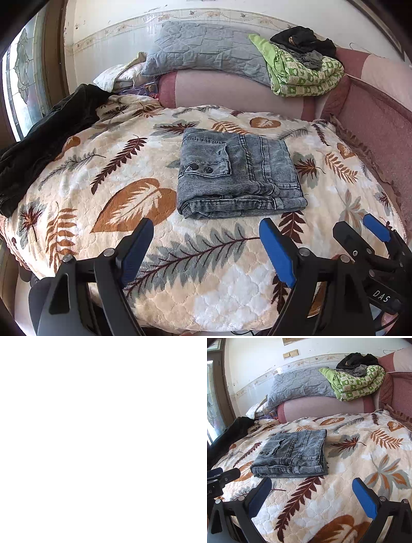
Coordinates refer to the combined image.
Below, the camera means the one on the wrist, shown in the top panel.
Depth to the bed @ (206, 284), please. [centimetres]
16.5 centimetres

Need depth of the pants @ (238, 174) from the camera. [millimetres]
251 millimetres

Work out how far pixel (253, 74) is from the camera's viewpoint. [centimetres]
56.3 centimetres

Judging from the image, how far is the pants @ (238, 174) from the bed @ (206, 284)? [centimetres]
17.0 centimetres

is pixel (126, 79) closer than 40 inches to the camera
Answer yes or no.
yes

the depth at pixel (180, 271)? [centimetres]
17.5 centimetres

